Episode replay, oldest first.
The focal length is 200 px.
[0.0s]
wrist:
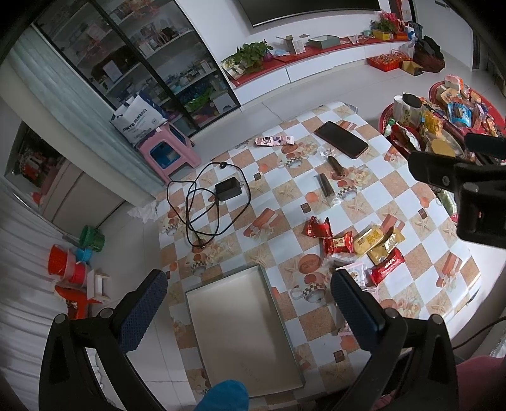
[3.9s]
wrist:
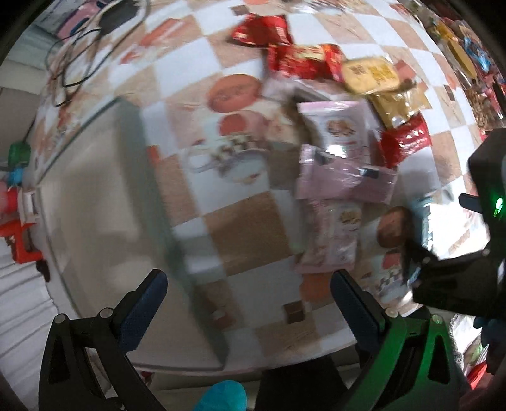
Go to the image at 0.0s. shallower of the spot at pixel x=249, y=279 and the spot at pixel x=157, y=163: spot at pixel x=249, y=279
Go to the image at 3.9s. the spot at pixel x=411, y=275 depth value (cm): 15.9
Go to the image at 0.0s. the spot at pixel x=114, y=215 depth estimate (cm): 172.8
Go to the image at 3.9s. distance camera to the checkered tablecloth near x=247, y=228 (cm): 19.0
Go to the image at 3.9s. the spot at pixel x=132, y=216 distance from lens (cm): 19.4
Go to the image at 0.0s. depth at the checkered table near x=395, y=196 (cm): 35.5
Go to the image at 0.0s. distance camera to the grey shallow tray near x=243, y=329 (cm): 36.1
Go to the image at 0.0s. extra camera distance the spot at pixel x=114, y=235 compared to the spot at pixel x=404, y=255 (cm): 129.8
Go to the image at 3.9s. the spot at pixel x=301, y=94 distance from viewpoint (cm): 16.7
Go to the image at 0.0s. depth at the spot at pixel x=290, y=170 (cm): 49.1
